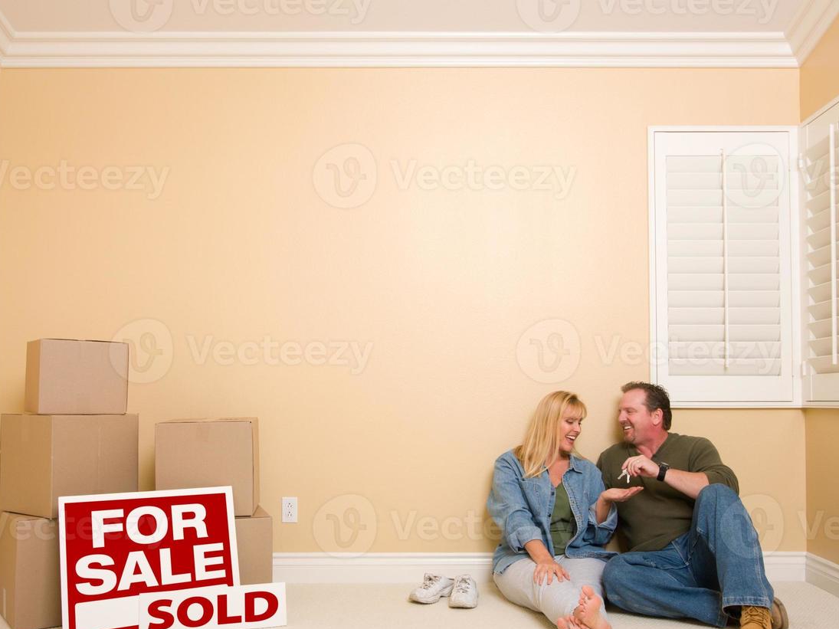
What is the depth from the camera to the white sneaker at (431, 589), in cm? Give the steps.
Opposite edges: (411, 591), (451, 591)
Physical size across the line of sight: about 16.3 cm
Size in the image = 451 - 411 = 40 px
Focal length: about 680 px
Depth = focal length * physical size / size in the image = 680 * 16.3 / 40 = 277.1 cm
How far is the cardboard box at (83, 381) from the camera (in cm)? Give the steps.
Opposite edges: (25, 375), (128, 375)
Physical size across the line of sight: about 38.4 cm
Size in the image = 128 - 25 = 103 px
Depth = focal length * physical size / size in the image = 680 * 38.4 / 103 = 253.5 cm
